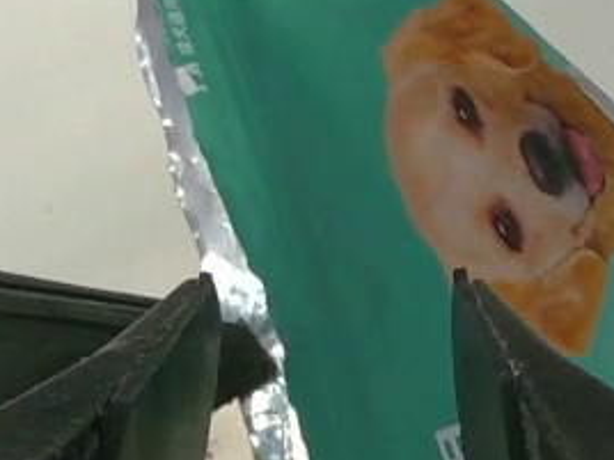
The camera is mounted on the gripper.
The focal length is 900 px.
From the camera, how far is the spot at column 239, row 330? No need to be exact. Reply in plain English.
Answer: Seen from the camera, the spot at column 239, row 330 lies at a depth of 186 mm.
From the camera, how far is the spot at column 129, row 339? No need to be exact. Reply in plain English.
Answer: Seen from the camera, the spot at column 129, row 339 lies at a depth of 117 mm.
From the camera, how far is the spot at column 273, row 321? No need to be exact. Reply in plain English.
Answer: Seen from the camera, the spot at column 273, row 321 lies at a depth of 187 mm.
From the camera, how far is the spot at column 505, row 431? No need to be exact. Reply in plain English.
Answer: Seen from the camera, the spot at column 505, row 431 lies at a depth of 94 mm.
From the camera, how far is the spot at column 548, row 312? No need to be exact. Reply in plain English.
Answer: Seen from the camera, the spot at column 548, row 312 lies at a depth of 261 mm.
